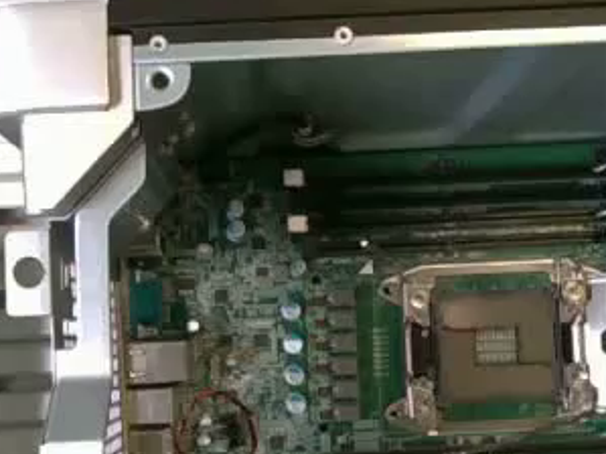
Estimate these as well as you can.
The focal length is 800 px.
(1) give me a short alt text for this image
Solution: Inside of an open computer case, showing a green motherboard with an empty CPU socket.
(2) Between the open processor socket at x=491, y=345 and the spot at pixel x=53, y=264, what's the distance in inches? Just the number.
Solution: 8.4
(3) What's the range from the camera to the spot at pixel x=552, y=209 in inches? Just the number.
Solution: 14.7
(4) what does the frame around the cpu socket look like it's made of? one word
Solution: Metal
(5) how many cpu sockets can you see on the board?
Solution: There is one CPU socket in view.
